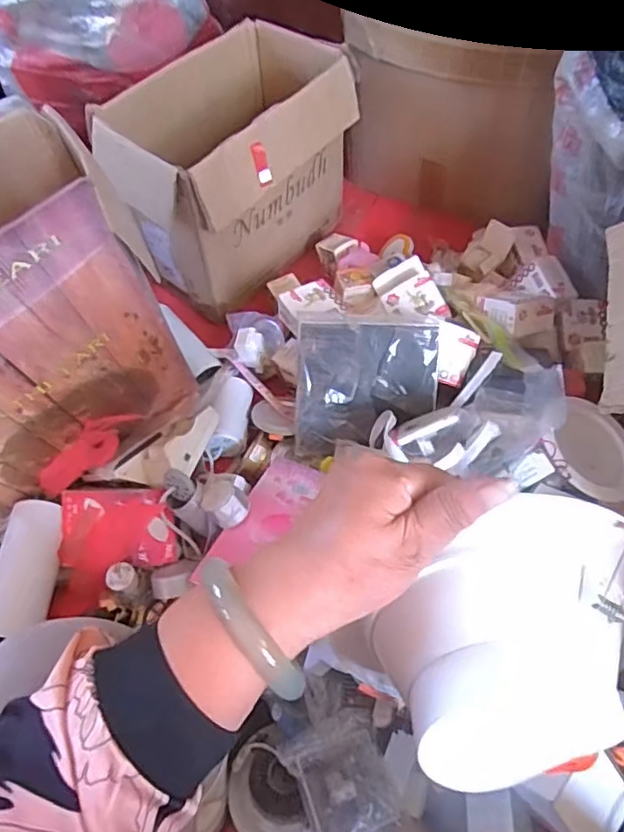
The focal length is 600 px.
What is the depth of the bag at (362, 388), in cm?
84.6
